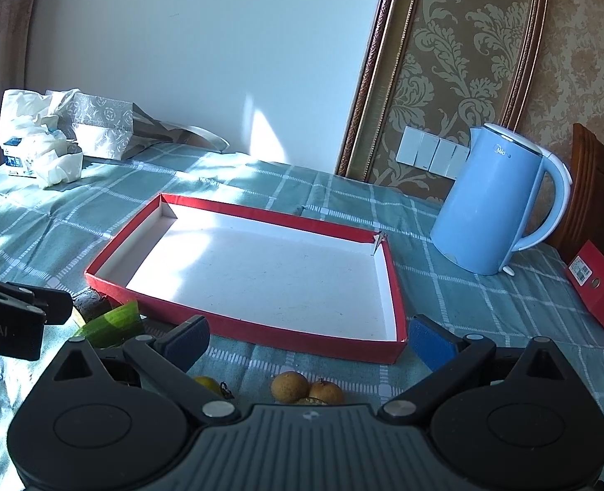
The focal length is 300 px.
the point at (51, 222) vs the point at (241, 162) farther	the point at (241, 162)
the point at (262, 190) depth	21.1 inches
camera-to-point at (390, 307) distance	12.7 inches
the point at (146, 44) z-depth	26.2 inches
